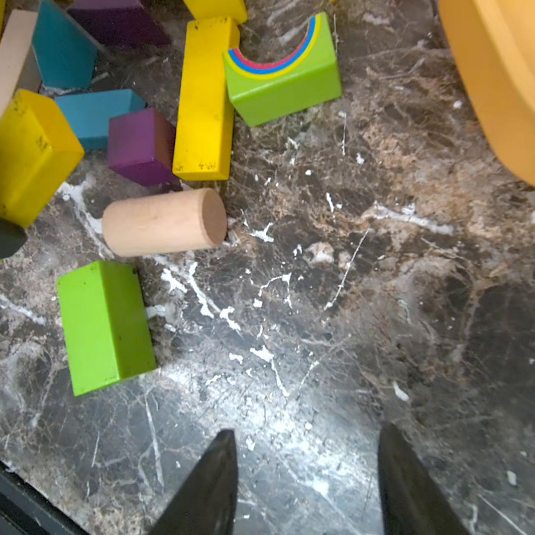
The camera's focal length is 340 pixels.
> The wooden cylinder located at column 164, row 222: offset from the fingertips, in the hand frame in mm?
75 mm left; 25 mm up; 98 mm forward
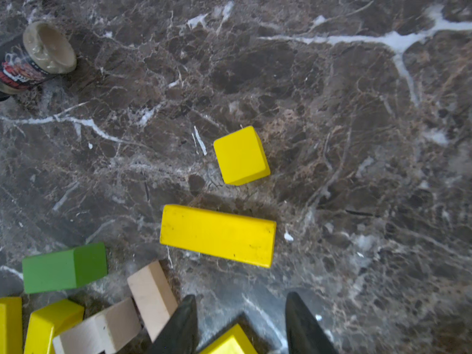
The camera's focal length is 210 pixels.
> The cube located at column 241, row 155: offset from the fingertips, in the hand frame in mm?
1 mm left; 42 mm up; 71 mm forward
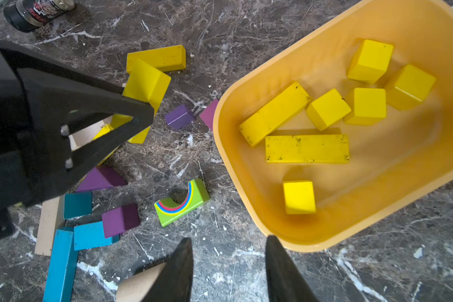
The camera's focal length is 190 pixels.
> The orange-yellow plastic bowl located at column 432, row 24: offset from the fingertips, in the hand frame in mm?
195 mm right; 94 mm up; 151 mm forward
